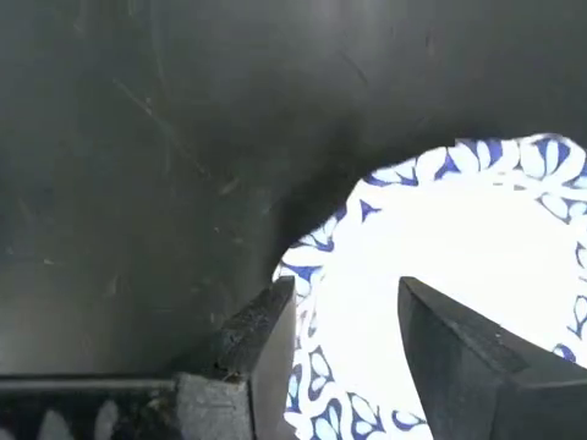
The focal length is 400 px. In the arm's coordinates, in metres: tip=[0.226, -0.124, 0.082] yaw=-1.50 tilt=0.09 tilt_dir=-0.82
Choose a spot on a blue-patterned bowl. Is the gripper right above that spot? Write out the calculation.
Blue-patterned bowl: pixel (341, 309)
Going straight down, the gripper lands at: (330, 241)
Offset right in the picture: about 0.007 m
Offset up in the picture: about -0.039 m
Picture right, in the arm's axes = (cos(yaw), sin(yaw)) = (cos(-1.50), sin(-1.50)) = (0.071, -0.997)
Picture up, in the arm's axes = (-sin(yaw), cos(yaw)) = (0.997, 0.071)
Move = offset right * picture right + offset up * picture up = 0.007 * (0.071, -0.997) + (-0.039) * (0.997, 0.071) = (-0.038, -0.010) m
New position = tip + move = (0.226, -0.124) + (-0.038, -0.010) = (0.188, -0.134) m
Distance to move = sqrt((-0.038)^2 + (-0.010)^2) = 0.039 m
Lined up (within 0.02 m)? 0.039 >= 0.02, so no
